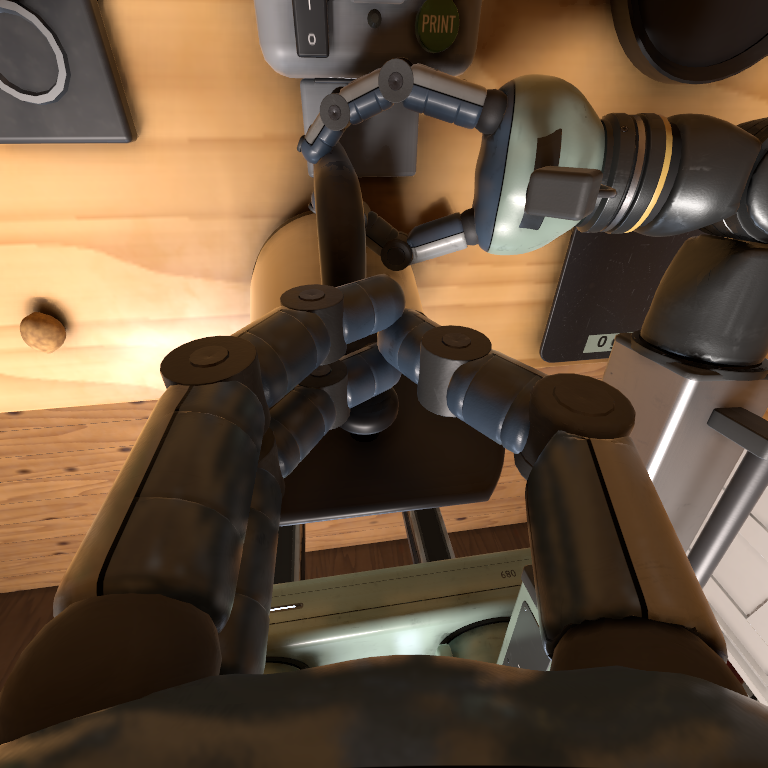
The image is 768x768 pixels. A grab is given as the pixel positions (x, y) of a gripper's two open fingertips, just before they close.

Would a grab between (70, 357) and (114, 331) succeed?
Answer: No

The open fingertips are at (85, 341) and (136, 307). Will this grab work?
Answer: No

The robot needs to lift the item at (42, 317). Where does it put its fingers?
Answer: [[10, 291], [80, 359]]

